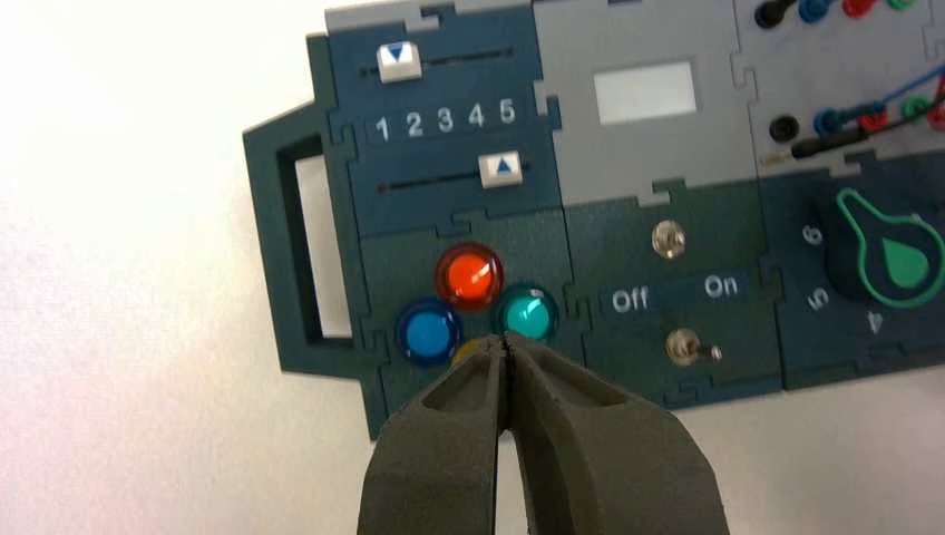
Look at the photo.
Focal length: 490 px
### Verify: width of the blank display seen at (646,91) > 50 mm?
No.

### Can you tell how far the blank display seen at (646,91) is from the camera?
About 0.234 m.

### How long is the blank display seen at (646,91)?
About 0.049 m.

